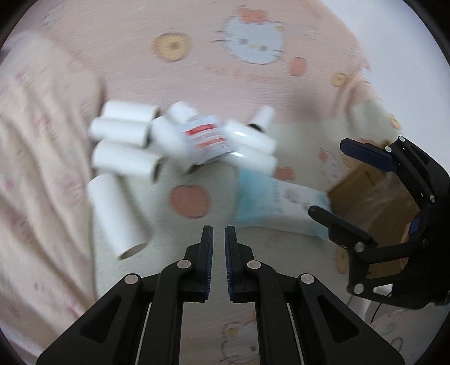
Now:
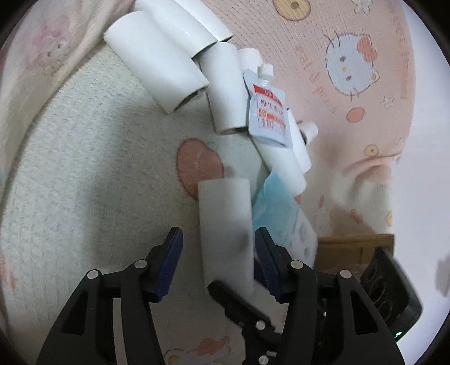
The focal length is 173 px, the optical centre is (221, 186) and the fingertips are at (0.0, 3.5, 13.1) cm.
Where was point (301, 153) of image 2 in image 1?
[258, 141]
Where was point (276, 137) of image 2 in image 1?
[221, 152]
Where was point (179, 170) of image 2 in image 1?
[176, 209]
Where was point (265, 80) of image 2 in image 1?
[193, 120]
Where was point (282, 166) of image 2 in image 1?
[245, 162]
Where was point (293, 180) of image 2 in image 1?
[261, 165]
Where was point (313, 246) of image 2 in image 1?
[315, 199]
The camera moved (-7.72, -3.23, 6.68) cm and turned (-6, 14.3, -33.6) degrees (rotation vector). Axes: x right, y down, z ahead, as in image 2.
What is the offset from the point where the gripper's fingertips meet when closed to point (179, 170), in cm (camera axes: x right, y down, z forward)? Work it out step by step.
In image 1: (176, 209)
Lens distortion: small
Without the rotation = (176, 209) rotated by (6, -14.3, 33.6) degrees = (128, 148)
Parallax in x = 128 − 179 = -51 px
Pixels from centre = 128 − 221 = -93 px
Depth = (focal length × move right − pixels from centre × move ahead) / parallax = (173 × (-7.72) − (-93) × 6.68) / (-51) = (-1335.56 − (-621.24)) / (-51) = -714.32 / (-51) = 14.0 cm
Right of the camera = (x − centre x) × depth / focal length = (179 − 221) × 14.0 / 173 = -3.4 cm
Down from the camera = (y − centre y) × depth / focal length = (170 − 186) × 14.0 / 173 = -1.3 cm
From the fingertips = (right, down, depth) − fingertips = (-3.4, -1.3, 14.0) − (0.0, 3.5, 13.1) = (-3.4, -4.8, 0.9) cm
Would closing now pinch that exact spot? no
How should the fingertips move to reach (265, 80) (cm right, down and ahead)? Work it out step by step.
In image 1: (193, 120)
Lens distortion: too large to triangulate
Depth by eye ≈ 15.9 cm
Right of the camera ≈ 4.9 cm
Down from the camera ≈ -11.7 cm
From the fingertips = (right, down, depth) − fingertips = (4.9, -11.7, 15.9) − (0.0, 3.5, 13.1) = (4.9, -15.2, 2.8) cm
Would closing now pinch that exact spot? no
